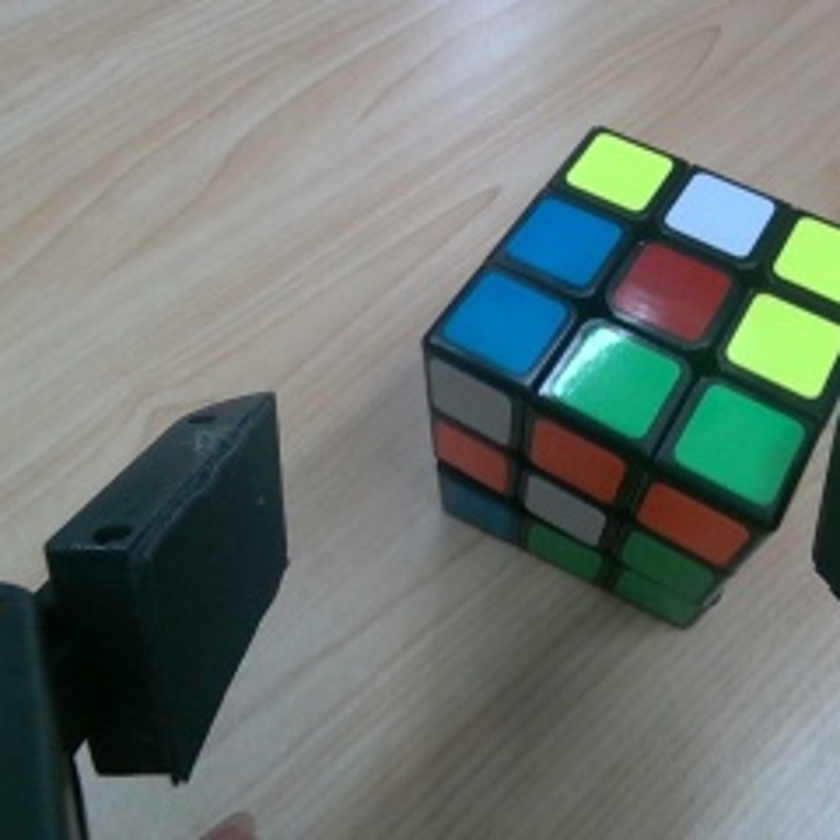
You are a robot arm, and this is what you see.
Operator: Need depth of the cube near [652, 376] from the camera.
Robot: 0.110 m
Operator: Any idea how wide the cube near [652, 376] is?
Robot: 0.054 m
